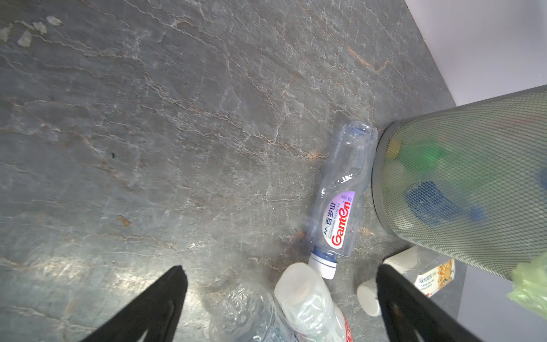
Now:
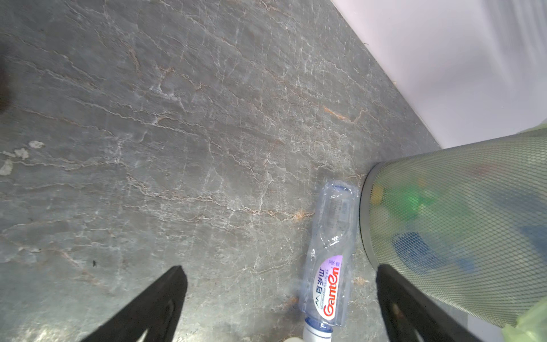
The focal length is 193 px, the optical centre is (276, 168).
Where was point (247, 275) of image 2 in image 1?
[258, 200]
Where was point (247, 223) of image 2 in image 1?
[261, 151]
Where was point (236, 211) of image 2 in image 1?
[251, 136]
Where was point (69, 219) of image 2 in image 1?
[89, 106]
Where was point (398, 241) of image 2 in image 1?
[412, 191]
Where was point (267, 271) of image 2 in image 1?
[278, 201]
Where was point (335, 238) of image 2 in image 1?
[349, 176]
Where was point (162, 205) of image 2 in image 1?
[179, 113]
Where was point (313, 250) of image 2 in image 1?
[324, 190]
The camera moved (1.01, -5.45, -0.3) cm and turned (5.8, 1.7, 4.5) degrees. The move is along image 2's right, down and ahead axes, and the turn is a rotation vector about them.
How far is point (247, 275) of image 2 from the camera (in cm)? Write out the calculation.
In image 1: (258, 200)
Lens distortion: small, but non-square pixels can throw off triangulation
Estimated depth: about 21.8 cm
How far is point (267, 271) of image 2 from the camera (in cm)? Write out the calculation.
In image 1: (278, 201)
Lens distortion: small, but non-square pixels can throw off triangulation
Estimated depth: about 23.1 cm
